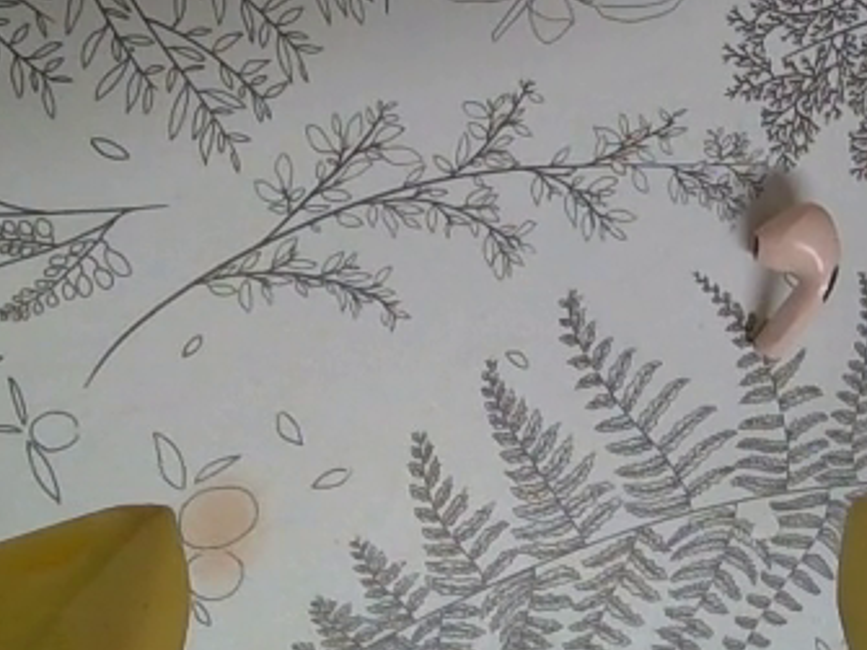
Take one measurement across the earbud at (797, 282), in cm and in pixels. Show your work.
True size: about 2.7 cm
Endpoints: (797, 205), (797, 337)
Size in the image = 337 - 205 = 132 px
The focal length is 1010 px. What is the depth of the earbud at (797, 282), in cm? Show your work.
Depth = focal length * true size / size in the image = 1010 * 2.7 / 132 = 20.7 cm
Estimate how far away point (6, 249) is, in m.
0.148
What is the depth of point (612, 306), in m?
0.193
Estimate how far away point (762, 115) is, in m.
0.202
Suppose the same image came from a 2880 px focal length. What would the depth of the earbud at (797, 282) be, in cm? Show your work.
Depth = focal length * true size / size in the image = 2880 * 2.7 / 132 = 58.9 cm
